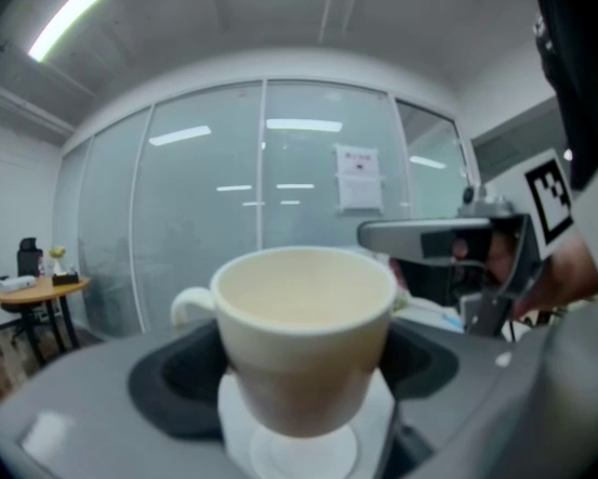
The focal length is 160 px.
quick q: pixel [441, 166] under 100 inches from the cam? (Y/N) Y
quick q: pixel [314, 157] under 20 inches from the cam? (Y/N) N
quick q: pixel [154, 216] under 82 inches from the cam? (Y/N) Y
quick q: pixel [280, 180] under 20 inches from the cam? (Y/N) N
